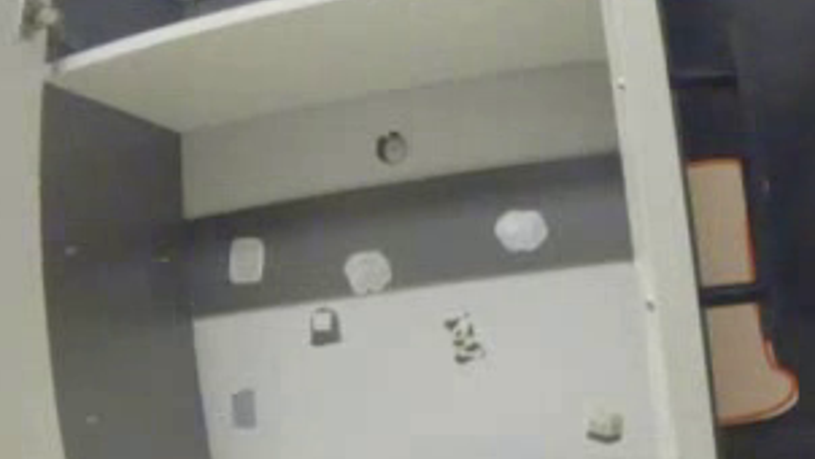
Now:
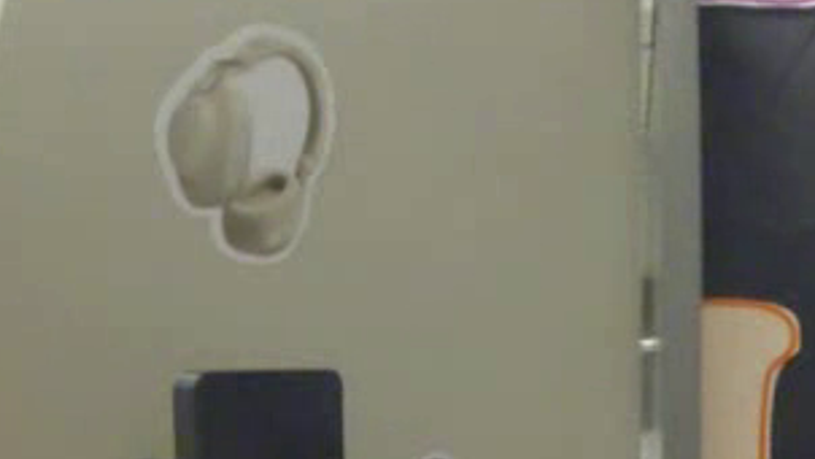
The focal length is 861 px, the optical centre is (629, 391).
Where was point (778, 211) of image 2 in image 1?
[736, 101]
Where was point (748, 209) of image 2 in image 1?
[714, 100]
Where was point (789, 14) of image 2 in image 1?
out of view
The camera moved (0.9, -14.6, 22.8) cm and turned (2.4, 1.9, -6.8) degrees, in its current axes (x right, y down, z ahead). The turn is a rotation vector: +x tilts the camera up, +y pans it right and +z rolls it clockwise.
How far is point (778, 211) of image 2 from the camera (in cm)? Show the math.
Same point in image 1: (736, 101)
Lens distortion: too large to triangulate
Depth by eye ≈ 69.8 cm
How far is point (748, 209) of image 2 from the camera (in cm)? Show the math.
Same point in image 1: (714, 100)
Lens distortion: too large to triangulate
Depth by eye ≈ 69.6 cm
